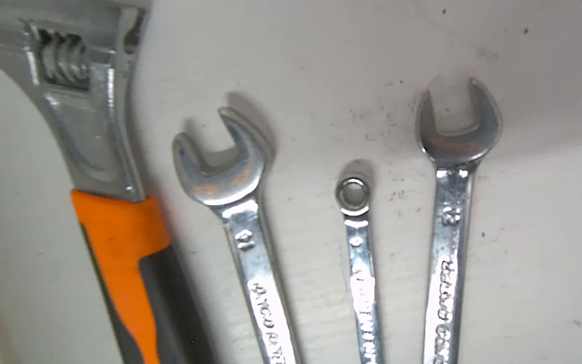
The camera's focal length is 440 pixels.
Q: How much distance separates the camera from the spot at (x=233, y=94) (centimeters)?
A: 14.4
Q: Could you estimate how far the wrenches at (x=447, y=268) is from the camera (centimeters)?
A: 14.3
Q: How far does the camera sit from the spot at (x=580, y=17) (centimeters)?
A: 11.2
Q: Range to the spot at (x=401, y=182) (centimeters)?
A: 14.0
